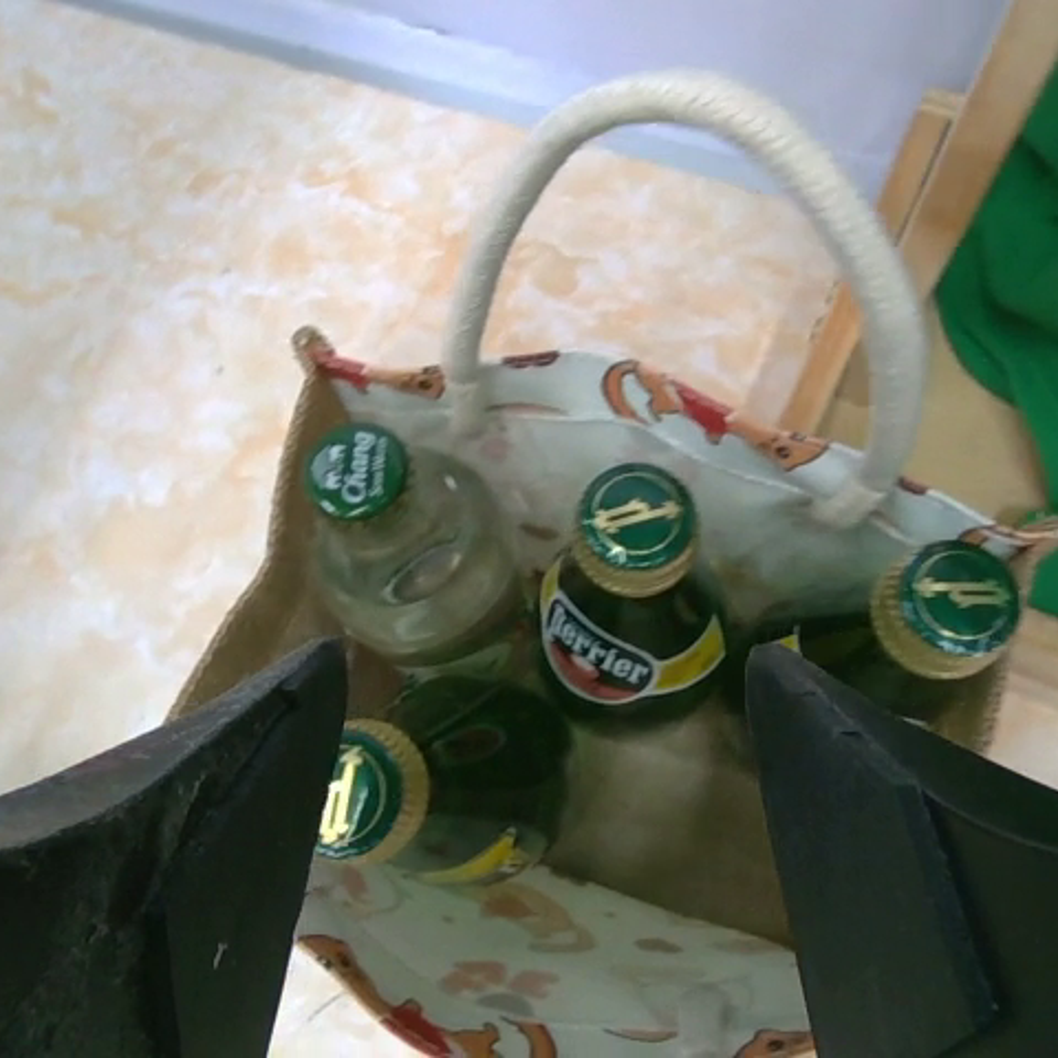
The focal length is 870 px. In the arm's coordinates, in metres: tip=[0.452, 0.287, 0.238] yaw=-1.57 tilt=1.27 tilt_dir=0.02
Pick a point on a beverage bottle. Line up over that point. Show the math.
Beverage bottle: at (448, 792)
Where the gripper would land: (587, 791)
Error right in the image ≈ -0.032 m
Error up in the image ≈ -0.014 m
Image right, in the arm's axes = (cos(yaw), sin(yaw)) = (cos(-1.57), sin(-1.57)) = (0.001, -1.000)
Image up, in the arm's axes = (-sin(yaw), cos(yaw)) = (1.000, 0.001)
Move = error right × image right + error up × image up = -0.032 × (0.001, -1.000) + (-0.014) × (1.000, 0.001) = (-0.014, 0.032) m
New position = tip + move = (0.452, 0.287) + (-0.014, 0.032) = (0.438, 0.319) m
Length of the move = √((-0.014)² + 0.032²) = 0.035 m
Lined up already (within 0.02 m)? 0.035 ≥ 0.02, so no
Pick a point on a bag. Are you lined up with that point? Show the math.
Bag: at (629, 946)
Where the gripper would land: (587, 791)
Error right in the image ≈ 0.015 m
Error up in the image ≈ -0.054 m
Image right, in the arm's axes = (cos(yaw), sin(yaw)) = (cos(-1.57), sin(-1.57)) = (0.001, -1.000)
Image up, in the arm's axes = (-sin(yaw), cos(yaw)) = (1.000, 0.001)
Move = error right × image right + error up × image up = 0.015 × (0.001, -1.000) + (-0.054) × (1.000, 0.001) = (-0.054, -0.015) m
New position = tip + move = (0.452, 0.287) + (-0.054, -0.015) = (0.398, 0.272) m
Length of the move = √((-0.054)² + (-0.015)²) = 0.056 m
Lined up (within 0.02 m)? 0.056 ≥ 0.02, so no
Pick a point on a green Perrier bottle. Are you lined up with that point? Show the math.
Green Perrier bottle: at (937, 622)
Where the gripper would land: (587, 791)
Error right in the image ≈ 0.077 m
Error up in the image ≈ 0.012 m
Image right, in the arm's axes = (cos(yaw), sin(yaw)) = (cos(-1.57), sin(-1.57)) = (0.001, -1.000)
Image up, in the arm's axes = (-sin(yaw), cos(yaw)) = (1.000, 0.001)
Move = error right × image right + error up × image up = 0.077 × (0.001, -1.000) + 0.012 × (1.000, 0.001) = (0.012, -0.077) m
New position = tip + move = (0.452, 0.287) + (0.012, -0.077) = (0.464, 0.210) m
Length of the move = √(0.012² + (-0.077)²) = 0.078 m
Lined up (within 0.02 m)? 0.078 ≥ 0.02, so no
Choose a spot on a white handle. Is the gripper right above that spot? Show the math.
White handle: at (684, 98)
Where the gripper would land: (587, 791)
Error right in the image ≈ 0.024 m
Error up in the image ≈ 0.081 m
Image right, in the arm's axes = (cos(yaw), sin(yaw)) = (cos(-1.57), sin(-1.57)) = (0.001, -1.000)
Image up, in the arm's axes = (-sin(yaw), cos(yaw)) = (1.000, 0.001)
Move = error right × image right + error up × image up = 0.024 × (0.001, -1.000) + 0.081 × (1.000, 0.001) = (0.081, -0.024) m
New position = tip + move = (0.452, 0.287) + (0.081, -0.024) = (0.533, 0.263) m
Length of the move = √(0.081² + (-0.024)²) = 0.084 m
Lined up (within 0.02 m)? 0.084 ≥ 0.02, so no
